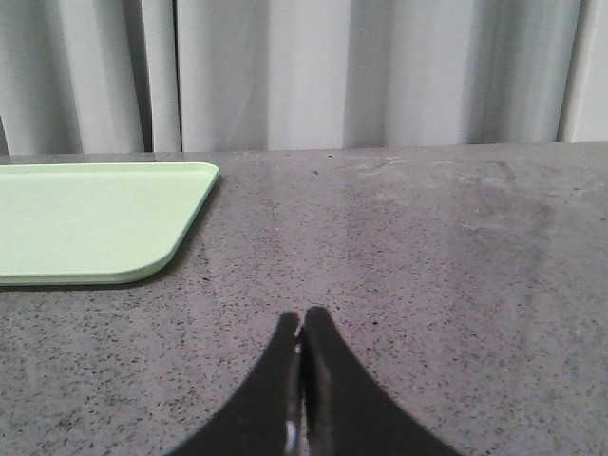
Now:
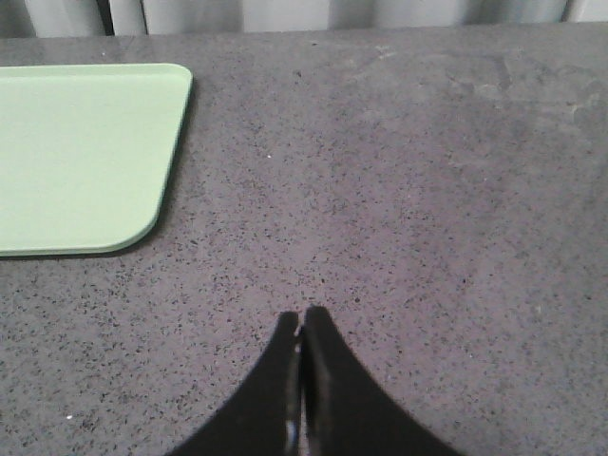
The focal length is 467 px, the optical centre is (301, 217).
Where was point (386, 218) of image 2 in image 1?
[403, 262]
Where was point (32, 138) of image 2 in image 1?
[64, 209]
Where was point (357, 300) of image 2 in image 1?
[375, 323]
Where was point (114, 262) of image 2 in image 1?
[122, 293]
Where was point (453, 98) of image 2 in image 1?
[462, 186]
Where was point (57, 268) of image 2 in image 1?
[64, 297]
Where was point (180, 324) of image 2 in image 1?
[182, 340]
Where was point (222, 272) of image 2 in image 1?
[232, 300]
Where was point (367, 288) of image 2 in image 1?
[385, 314]
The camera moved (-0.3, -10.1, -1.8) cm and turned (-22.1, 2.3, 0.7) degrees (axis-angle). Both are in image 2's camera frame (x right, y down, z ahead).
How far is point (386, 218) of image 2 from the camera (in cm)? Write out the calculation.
Match in image 1: (403, 262)
Lens distortion: small
With the camera's turn undone = (403, 262) rotated by (22.1, -2.3, -0.7) degrees = (386, 77)
Parallax in y = 77 - 218 = -141 px
Pixels from centre = 77 - 217 = -140 px
Depth = (focal length * move down - pixels from centre * move ahead) / parallax = (467 * (-10.1) - (-140) * (-1.8)) / (-141) = (-4716.7 - 252) / (-141) = -4968.7 / (-141) = 35.2 cm
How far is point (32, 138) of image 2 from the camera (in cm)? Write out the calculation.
Match in image 1: (64, 209)
Lens distortion: small
With the camera's turn undone = (64, 209) rotated by (22.1, -2.3, -0.7) degrees = (17, 19)
Parallax in y = 19 - 138 = -119 px
Pixels from centre = 19 - 217 = -198 px
Depth = (focal length * move down - pixels from centre * move ahead) / parallax = (467 * (-10.1) - (-198) * (-1.8)) / (-119) = (-4716.7 - 356.4) / (-119) = -5073.1 / (-119) = 42.6 cm
